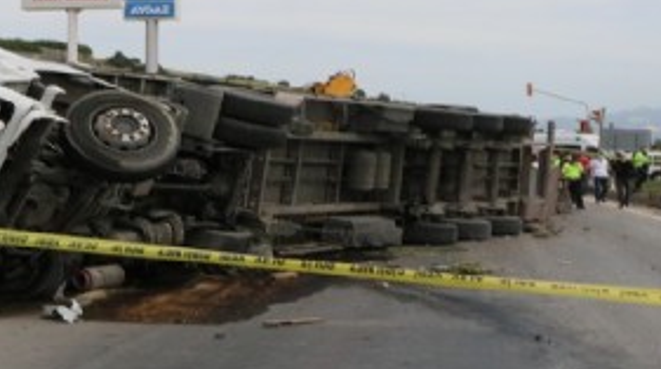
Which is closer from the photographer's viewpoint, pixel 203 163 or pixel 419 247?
pixel 203 163

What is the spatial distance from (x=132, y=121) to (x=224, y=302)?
184 centimetres

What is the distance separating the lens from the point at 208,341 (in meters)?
8.81

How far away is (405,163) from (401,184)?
539 mm

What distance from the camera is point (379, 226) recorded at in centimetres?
1477

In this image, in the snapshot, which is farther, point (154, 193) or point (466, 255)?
point (466, 255)

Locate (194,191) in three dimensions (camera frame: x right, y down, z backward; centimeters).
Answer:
(-132, 7, -1192)

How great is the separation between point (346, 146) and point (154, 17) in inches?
563

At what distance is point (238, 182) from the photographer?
479 inches

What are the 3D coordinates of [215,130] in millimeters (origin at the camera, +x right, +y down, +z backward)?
(-1085, -508, -11607)

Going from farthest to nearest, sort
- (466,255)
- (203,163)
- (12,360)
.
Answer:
(466,255), (203,163), (12,360)

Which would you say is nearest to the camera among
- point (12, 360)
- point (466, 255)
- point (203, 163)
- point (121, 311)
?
point (12, 360)

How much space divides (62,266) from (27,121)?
5.46 ft

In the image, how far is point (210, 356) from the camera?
8.24m

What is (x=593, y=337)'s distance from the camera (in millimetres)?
9076

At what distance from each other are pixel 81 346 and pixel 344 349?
1828 mm

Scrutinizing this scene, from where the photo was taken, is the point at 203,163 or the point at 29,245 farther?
the point at 203,163

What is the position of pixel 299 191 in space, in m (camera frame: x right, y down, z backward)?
(-0.35, 0.08, -13.89)

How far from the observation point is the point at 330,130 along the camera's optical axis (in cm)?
1442

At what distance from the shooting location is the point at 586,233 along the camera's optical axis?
21.5 meters

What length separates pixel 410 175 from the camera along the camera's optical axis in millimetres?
16896

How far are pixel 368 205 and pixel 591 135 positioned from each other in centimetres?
4323

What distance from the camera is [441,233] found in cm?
1675
